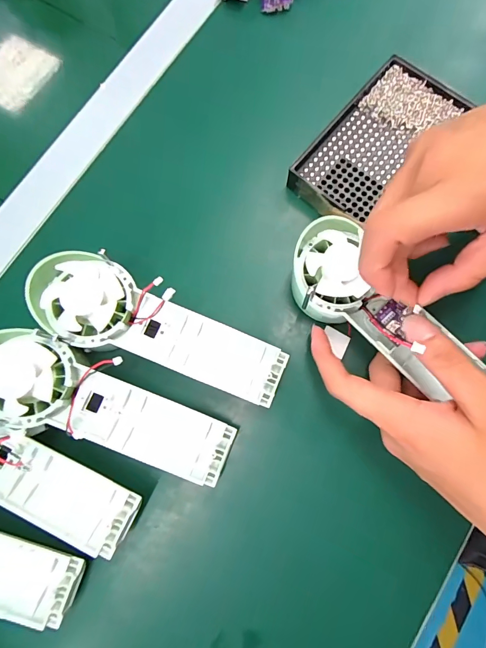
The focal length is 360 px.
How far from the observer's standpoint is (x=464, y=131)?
6.81 inches

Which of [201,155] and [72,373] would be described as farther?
[201,155]

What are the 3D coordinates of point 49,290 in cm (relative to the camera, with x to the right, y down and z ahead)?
(-12.6, -2.2, 23.7)

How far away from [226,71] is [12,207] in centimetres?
22.5

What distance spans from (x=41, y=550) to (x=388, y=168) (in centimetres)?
36.5

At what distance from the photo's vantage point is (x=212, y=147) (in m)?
0.343

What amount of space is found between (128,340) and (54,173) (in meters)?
0.165

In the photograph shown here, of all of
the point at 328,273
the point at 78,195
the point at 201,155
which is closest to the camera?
the point at 328,273

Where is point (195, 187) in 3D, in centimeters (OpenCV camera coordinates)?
(-4.4, -12.9, 33.8)

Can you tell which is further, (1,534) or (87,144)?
(87,144)

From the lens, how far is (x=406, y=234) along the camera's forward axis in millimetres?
165

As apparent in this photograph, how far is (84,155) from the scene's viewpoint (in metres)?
0.307

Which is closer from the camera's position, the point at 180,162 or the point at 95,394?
the point at 95,394

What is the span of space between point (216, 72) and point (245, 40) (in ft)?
0.127

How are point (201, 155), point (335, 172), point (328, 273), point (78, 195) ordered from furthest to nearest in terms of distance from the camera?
point (201, 155), point (78, 195), point (335, 172), point (328, 273)

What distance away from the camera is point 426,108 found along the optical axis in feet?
0.912

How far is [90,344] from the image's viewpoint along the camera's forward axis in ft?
0.811

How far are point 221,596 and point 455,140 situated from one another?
734mm

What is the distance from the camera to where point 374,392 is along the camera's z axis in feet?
0.696

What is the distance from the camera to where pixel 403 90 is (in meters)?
0.282

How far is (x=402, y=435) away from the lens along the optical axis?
0.201 meters

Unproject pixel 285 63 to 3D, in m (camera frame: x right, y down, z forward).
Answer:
(0.041, -0.251, 0.338)

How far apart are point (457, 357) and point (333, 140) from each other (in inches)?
7.67
